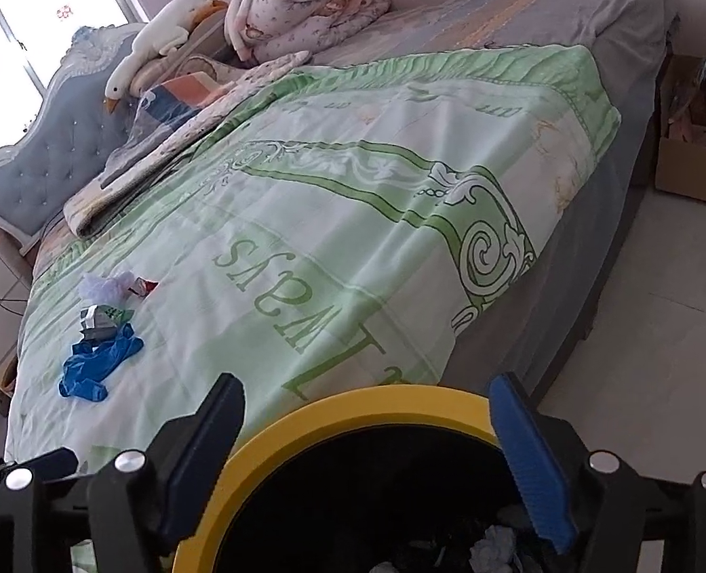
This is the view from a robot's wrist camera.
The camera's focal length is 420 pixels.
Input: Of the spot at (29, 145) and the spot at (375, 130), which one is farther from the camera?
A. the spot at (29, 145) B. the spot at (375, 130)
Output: A
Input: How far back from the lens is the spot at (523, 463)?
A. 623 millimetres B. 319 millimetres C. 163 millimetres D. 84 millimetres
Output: D
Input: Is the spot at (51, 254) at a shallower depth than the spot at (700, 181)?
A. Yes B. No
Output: B
